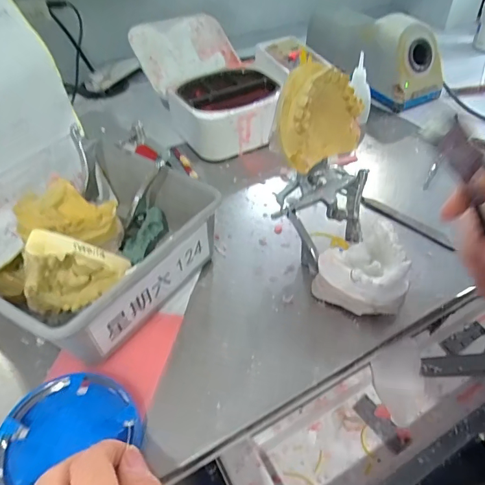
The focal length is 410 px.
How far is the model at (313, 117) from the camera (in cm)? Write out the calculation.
Edge pixels: (307, 60), (306, 173)
Actual size ≈ 7.9 cm
Size in pixels = √((307 − 306)² + (173 − 60)²) = 113 px
Distance from the camera = focal length × actual size ÷ size in pixels = 410 × 7.9 ÷ 113 = 28.7 cm
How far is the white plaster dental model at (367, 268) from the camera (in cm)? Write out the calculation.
Edge pixels: (311, 282), (409, 282)
Actual size ≈ 7.8 cm
Size in pixels = 409 − 311 = 98 px
Distance from the camera = focal length × actual size ÷ size in pixels = 410 × 7.8 ÷ 98 = 32.6 cm
